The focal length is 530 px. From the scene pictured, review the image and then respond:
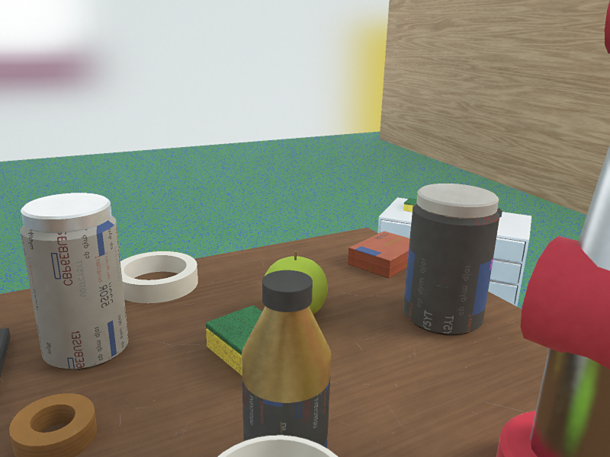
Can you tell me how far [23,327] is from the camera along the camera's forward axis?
0.564 m

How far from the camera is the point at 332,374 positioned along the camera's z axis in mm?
499

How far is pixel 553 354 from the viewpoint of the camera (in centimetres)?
33.7

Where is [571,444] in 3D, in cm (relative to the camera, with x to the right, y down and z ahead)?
(16.9, 13.7, 33.3)

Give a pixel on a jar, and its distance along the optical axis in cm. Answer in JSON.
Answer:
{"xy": [451, 257], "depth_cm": 53.2}

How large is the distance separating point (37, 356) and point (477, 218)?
45.4 centimetres

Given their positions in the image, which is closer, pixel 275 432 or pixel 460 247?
pixel 275 432

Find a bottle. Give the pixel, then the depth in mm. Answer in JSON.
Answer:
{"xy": [286, 364], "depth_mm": 305}

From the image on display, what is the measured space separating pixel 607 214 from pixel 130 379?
1.340ft

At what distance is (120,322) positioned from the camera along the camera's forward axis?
1.666ft

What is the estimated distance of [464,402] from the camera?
1.523 feet

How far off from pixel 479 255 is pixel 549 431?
0.217m

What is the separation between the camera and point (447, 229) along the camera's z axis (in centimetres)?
52.4

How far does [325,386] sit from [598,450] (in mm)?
175

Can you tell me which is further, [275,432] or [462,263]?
[462,263]

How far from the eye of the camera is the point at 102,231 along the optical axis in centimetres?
46.6

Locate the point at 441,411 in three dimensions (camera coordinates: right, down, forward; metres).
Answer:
(0.117, 0.157, 0.452)

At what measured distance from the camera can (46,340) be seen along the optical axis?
0.484m
